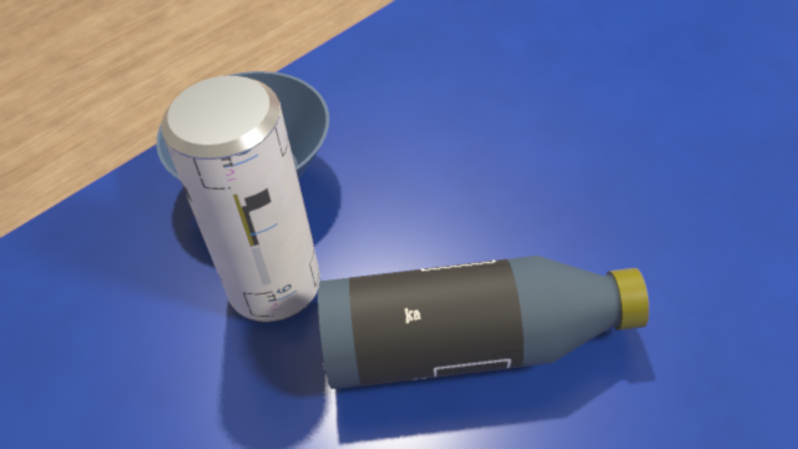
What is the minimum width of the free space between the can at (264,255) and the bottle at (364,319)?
1.4 cm
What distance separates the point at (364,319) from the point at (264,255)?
6.0 cm
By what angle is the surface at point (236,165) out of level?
90°
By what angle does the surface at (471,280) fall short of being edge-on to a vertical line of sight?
81°
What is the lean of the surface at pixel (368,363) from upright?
21°
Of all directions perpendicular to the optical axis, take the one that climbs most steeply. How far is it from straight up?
50°
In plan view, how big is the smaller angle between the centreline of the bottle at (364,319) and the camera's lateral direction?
6°
